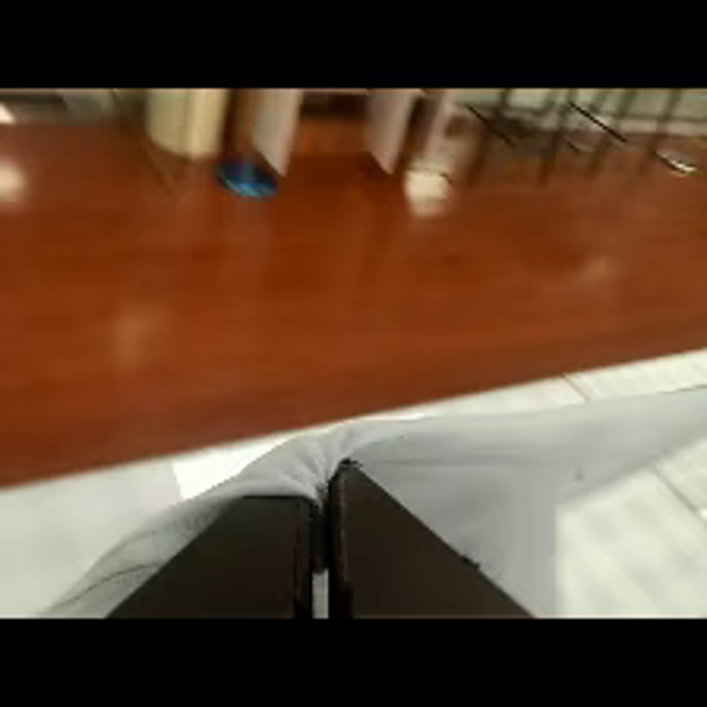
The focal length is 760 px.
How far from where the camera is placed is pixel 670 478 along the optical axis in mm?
1033

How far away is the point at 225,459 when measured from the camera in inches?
33.74

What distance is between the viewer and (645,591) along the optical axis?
0.877m

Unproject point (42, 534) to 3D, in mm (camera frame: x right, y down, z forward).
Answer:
(-277, 164, 732)

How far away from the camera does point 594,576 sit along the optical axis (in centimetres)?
87.3

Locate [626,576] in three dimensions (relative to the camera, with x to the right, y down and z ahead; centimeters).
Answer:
(34.7, 24.6, 88.6)

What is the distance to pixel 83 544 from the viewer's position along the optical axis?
2.416 ft

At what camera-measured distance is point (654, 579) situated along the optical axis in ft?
2.934

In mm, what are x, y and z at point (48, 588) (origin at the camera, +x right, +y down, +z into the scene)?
(-258, 205, 697)

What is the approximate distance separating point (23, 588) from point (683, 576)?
738mm

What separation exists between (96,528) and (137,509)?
0.046 meters

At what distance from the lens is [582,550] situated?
2.941 feet

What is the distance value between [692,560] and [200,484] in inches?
23.89

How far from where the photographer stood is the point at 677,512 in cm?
98.9

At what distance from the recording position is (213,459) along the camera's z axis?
2.796ft
